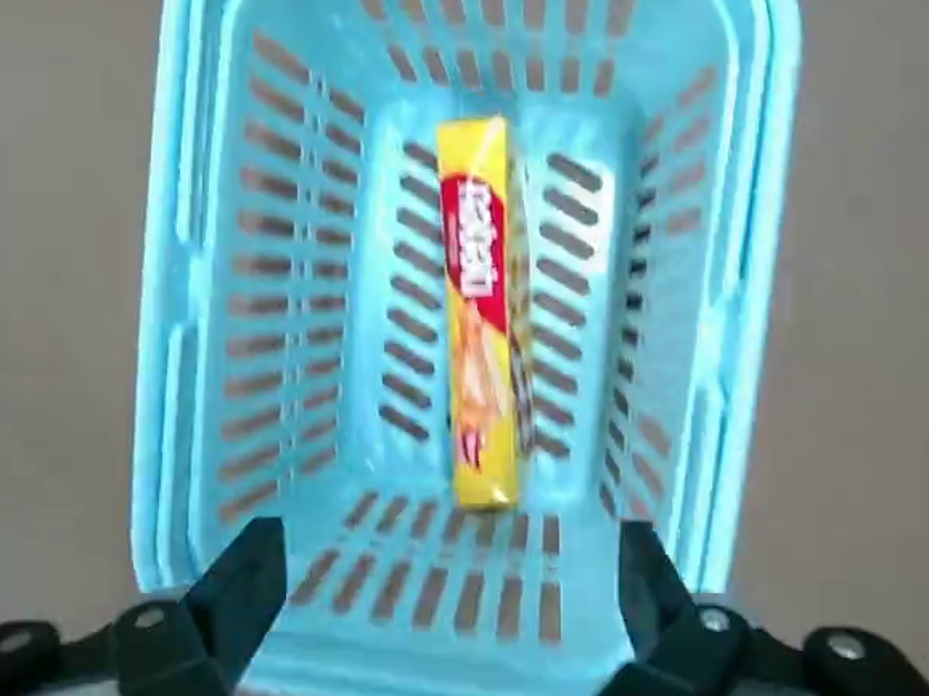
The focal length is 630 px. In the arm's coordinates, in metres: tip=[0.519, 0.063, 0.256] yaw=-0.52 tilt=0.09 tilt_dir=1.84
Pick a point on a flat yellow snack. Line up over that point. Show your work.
Flat yellow snack: at (478, 331)
Where the gripper would land: (496, 411)
Offset right in the picture ~ -0.009 m
Offset up in the picture ~ 0.040 m
Picture right, in the arm's axes = (cos(yaw), sin(yaw)) = (cos(-0.52), sin(-0.52)) = (0.868, -0.497)
Picture up, in the arm's axes = (-sin(yaw), cos(yaw)) = (0.497, 0.868)
Move = offset right * picture right + offset up * picture up = -0.009 * (0.868, -0.497) + 0.040 * (0.497, 0.868) = (0.012, 0.039) m
New position = tip + move = (0.519, 0.063) + (0.012, 0.039) = (0.531, 0.102) m
Distance to move = sqrt(0.012**2 + 0.039**2) = 0.041 m
Lined up already (within 0.02 m)? 0.041 >= 0.02, so no
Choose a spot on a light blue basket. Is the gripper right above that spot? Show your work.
Light blue basket: at (212, 259)
Where the gripper would land: (496, 411)
Offset right in the picture ~ -0.113 m
Offset up in the picture ~ 0.074 m
Picture right, in the arm's axes = (cos(yaw), sin(yaw)) = (cos(-0.52), sin(-0.52)) = (0.868, -0.497)
Picture up, in the arm's axes = (-sin(yaw), cos(yaw)) = (0.497, 0.868)
Move = offset right * picture right + offset up * picture up = -0.113 * (0.868, -0.497) + 0.074 * (0.497, 0.868) = (-0.061, 0.120) m
New position = tip + move = (0.519, 0.063) + (-0.061, 0.120) = (0.458, 0.183) m
Distance to move = sqrt((-0.061)**2 + 0.120**2) = 0.135 m
Lined up (within 0.02 m)? 0.135 >= 0.02, so no
